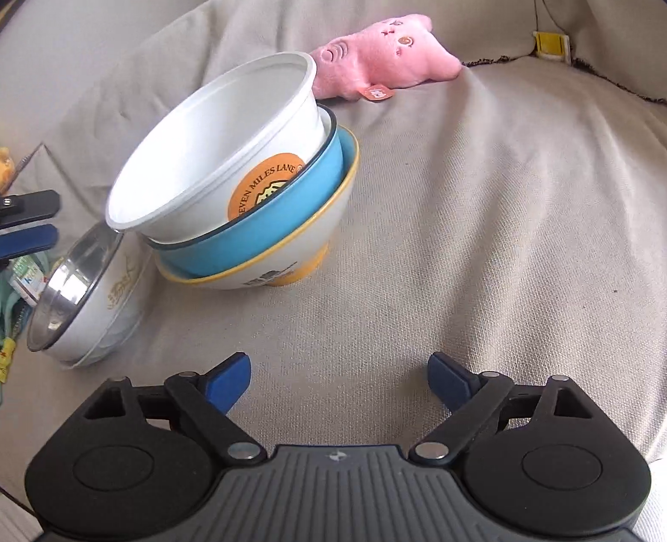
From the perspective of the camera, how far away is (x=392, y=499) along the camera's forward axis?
0.141ft

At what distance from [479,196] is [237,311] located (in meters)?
0.193

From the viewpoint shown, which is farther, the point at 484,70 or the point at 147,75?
the point at 147,75

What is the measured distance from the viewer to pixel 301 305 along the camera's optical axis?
20.6cm

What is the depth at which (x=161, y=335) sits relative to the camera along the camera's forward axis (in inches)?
9.49

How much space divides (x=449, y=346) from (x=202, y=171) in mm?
190

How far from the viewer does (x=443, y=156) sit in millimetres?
248

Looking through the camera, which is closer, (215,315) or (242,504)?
(242,504)

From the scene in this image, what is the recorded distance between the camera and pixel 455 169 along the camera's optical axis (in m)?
0.231

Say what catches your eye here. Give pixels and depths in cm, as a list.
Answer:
- grey-covered sofa seat (483, 207): 19.9 cm

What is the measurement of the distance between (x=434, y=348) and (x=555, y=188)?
5.98 inches

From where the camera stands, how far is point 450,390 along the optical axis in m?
0.102

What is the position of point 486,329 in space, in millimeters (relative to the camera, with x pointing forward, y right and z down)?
(150, 79, 30)

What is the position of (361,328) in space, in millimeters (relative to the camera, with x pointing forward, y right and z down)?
(180, 16, 33)

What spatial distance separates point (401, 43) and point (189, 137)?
0.341m

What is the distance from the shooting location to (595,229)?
15.6cm

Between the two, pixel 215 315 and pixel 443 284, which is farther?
pixel 215 315

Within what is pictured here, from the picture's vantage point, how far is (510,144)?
0.232 m
